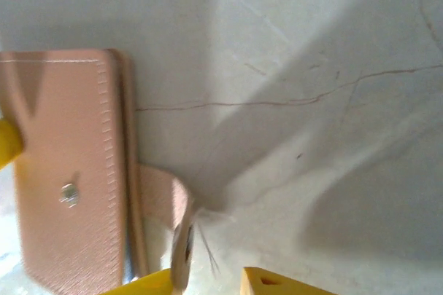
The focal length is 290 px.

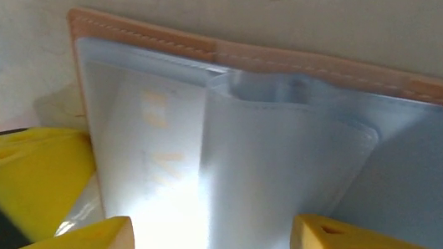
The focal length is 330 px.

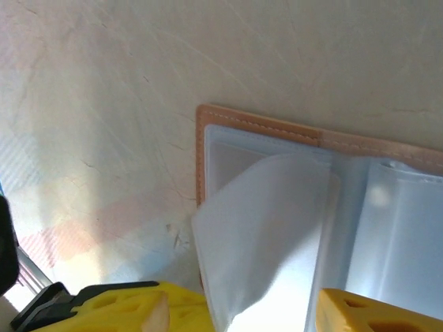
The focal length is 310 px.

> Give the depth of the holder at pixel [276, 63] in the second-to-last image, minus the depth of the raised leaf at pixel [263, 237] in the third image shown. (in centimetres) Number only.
-5.0
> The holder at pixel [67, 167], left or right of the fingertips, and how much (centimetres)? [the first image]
5.5 left
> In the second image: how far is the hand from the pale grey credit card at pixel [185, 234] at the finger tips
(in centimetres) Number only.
3.7
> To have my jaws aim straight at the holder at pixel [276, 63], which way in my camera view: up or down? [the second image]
up
